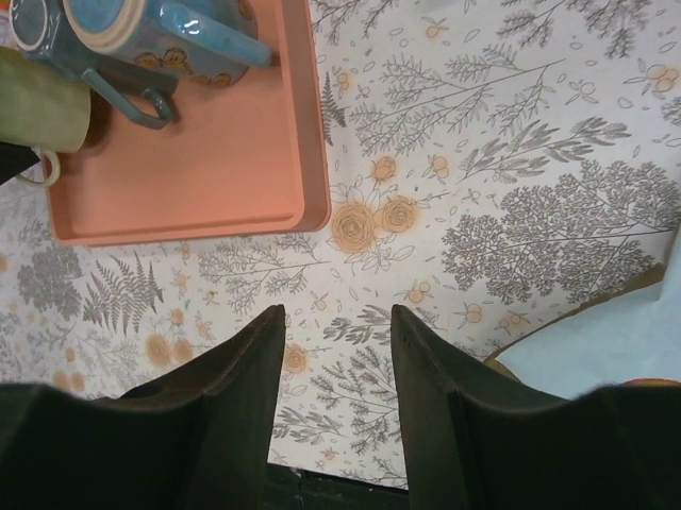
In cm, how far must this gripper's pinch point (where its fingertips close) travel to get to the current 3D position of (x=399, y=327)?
2.9

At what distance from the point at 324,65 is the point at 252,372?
317 millimetres

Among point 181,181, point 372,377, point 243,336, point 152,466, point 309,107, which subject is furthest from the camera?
point 181,181

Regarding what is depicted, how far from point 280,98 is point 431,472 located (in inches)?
13.15

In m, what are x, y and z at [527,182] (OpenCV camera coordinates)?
(0.132, -0.055, 0.295)

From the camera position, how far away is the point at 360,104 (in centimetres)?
34.1

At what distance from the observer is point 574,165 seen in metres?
0.28

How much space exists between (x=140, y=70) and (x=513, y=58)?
30.3 centimetres

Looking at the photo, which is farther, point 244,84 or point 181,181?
point 181,181

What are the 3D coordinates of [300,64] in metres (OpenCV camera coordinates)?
(-0.033, -0.158, 0.335)

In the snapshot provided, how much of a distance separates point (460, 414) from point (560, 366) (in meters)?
0.21

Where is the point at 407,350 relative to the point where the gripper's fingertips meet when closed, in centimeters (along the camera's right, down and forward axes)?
(1.9, 0.5, -3.6)

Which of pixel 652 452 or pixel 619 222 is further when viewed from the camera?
pixel 619 222

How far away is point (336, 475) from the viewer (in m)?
0.40

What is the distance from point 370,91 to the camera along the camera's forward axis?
1.102 ft

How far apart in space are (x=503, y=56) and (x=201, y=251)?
32.6 cm

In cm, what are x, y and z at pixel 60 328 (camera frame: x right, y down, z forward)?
(-38.4, 9.5, 56.5)

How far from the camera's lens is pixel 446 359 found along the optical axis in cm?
9.3

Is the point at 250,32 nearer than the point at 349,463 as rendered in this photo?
Yes

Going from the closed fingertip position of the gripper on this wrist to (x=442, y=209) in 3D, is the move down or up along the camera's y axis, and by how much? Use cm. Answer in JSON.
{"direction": "up", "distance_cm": 5.8}

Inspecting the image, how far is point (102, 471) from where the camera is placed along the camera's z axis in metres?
0.04

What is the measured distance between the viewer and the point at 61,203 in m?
0.48

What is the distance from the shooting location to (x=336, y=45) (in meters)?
0.34

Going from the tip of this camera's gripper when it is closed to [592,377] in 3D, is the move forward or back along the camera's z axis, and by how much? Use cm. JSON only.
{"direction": "forward", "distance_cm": 7.8}

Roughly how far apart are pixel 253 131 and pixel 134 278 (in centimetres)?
24.3

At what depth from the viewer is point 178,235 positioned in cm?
39.8

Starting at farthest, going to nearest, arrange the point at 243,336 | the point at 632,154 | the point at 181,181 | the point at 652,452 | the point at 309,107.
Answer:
1. the point at 181,181
2. the point at 309,107
3. the point at 632,154
4. the point at 243,336
5. the point at 652,452
